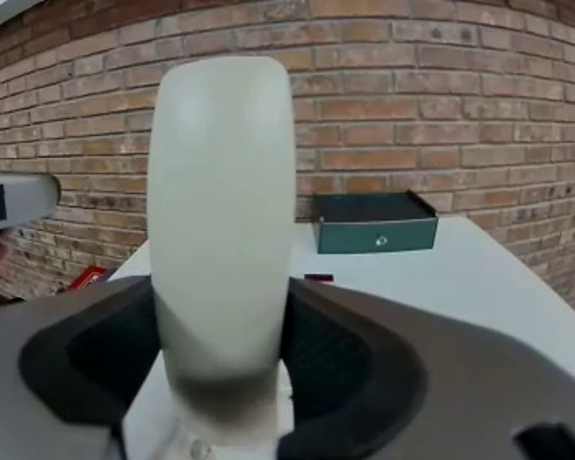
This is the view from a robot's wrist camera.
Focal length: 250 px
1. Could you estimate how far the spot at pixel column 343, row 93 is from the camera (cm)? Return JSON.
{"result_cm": 51.4}
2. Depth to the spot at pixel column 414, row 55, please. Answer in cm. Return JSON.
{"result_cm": 47.6}
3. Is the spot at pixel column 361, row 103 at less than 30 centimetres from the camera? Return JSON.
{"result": false}
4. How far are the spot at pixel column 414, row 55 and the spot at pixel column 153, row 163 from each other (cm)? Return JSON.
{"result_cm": 64.1}
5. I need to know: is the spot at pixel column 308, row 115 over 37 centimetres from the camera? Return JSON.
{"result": true}
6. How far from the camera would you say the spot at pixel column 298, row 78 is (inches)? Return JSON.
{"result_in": 19.5}
